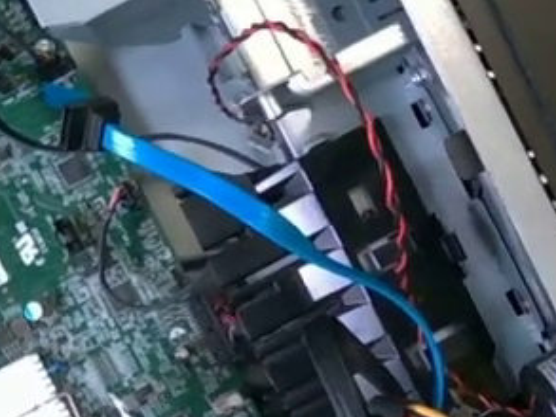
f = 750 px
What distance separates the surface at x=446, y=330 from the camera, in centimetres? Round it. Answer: It's roughly 24 centimetres from the lens.
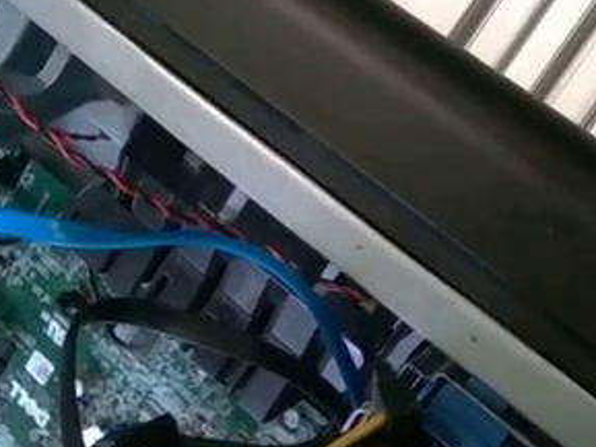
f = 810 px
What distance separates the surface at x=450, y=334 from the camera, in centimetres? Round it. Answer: It's roughly 15 centimetres from the lens.
